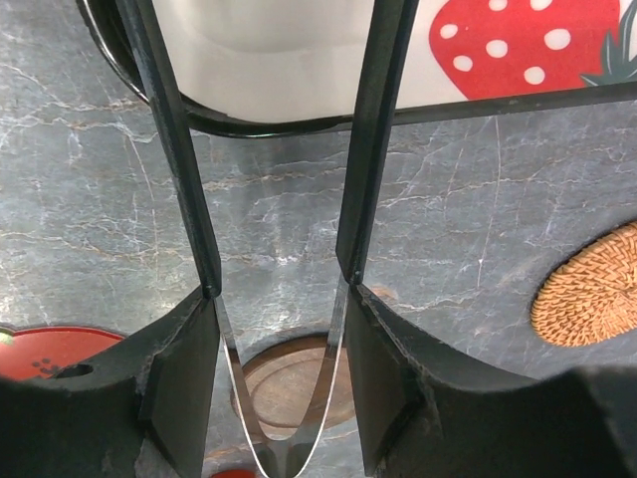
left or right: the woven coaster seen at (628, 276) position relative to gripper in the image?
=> Right
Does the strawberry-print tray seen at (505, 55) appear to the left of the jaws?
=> No
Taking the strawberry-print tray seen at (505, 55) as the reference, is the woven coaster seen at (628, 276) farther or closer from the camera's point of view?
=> Farther
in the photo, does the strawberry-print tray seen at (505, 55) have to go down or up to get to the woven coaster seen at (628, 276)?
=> Down
